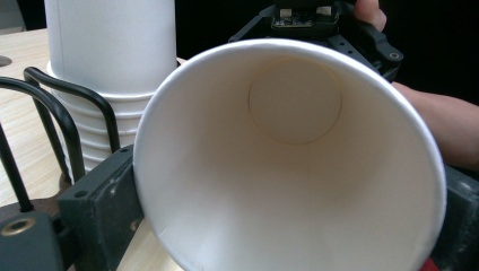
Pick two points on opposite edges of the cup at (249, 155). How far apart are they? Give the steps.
Physical span ≈ 8.1 cm
Edges: (135, 155), (440, 155)
Span in pixels = 440 − 135 = 305 px
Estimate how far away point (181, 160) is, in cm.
9.0
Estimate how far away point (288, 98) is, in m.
0.163
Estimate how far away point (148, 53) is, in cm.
15.6
